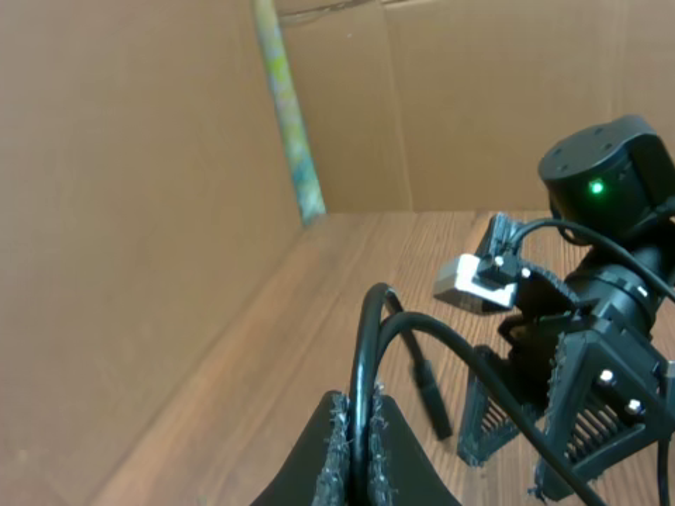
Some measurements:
the spot at (118,471) vs the spot at (582,122), which is further away -> spot at (582,122)
Compare the depth of the spot at (345,47) and the spot at (443,380); which is closer to the camera? -> spot at (443,380)
depth from camera for the spot at (580,82)
(in cm) -> 75.6
Estimate how far from the lens the spot at (162,135) is. (in cm) -> 65.7
How far away from the viewer does the spot at (449,28) sit? (in cm) -> 78.6
